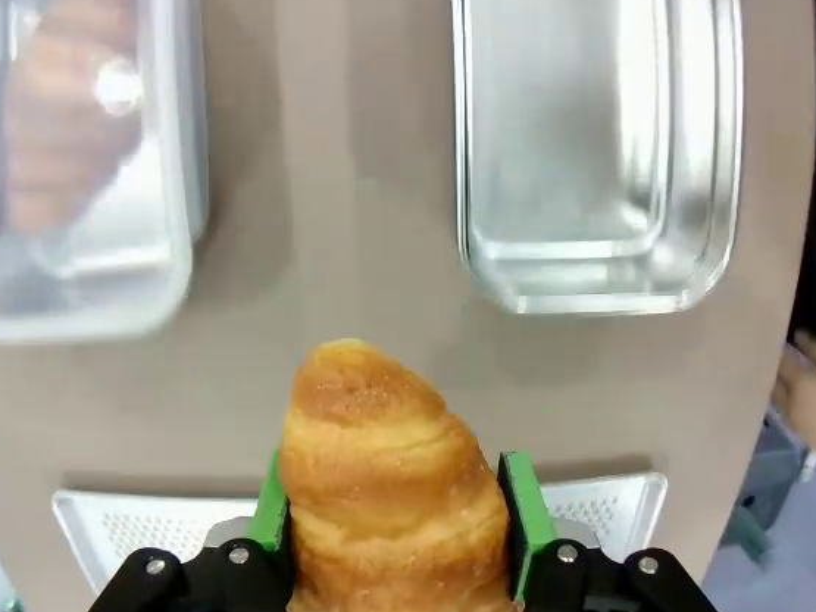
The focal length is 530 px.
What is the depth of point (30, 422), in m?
0.283
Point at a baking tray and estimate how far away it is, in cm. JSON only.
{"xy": [600, 72], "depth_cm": 22.8}
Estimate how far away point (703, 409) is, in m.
0.302
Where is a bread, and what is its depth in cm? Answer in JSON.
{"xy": [388, 480], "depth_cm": 10.2}
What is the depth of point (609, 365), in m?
0.286
